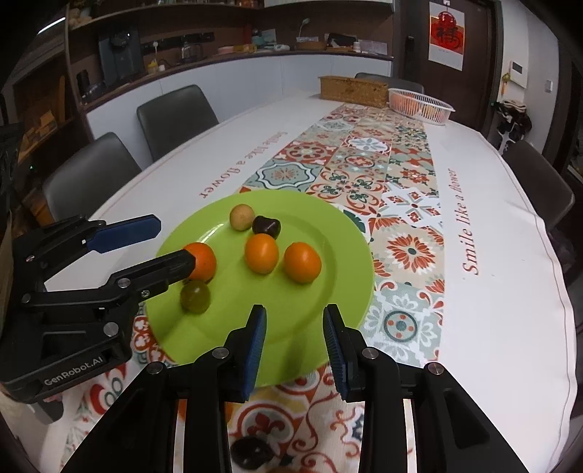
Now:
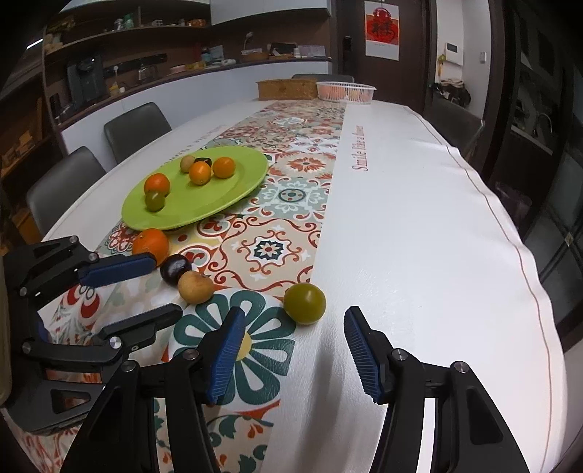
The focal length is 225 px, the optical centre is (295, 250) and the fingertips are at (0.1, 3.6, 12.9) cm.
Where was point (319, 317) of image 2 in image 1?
out of view
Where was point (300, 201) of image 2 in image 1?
[410, 340]
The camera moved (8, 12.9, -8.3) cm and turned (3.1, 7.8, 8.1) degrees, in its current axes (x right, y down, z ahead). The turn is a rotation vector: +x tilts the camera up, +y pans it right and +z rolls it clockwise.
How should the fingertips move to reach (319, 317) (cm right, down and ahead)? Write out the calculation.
Match in image 1: out of view, so can't triangulate
Estimated depth ≈ 14.1 cm
Right of the camera ≈ 1.6 cm
Down from the camera ≈ 4.4 cm
Offset = (right, down, depth) - fingertips = (1.6, 4.4, 14.1) - (0.1, 3.6, 12.9) = (1.5, 0.8, 1.2) cm
Between the fingers? maybe
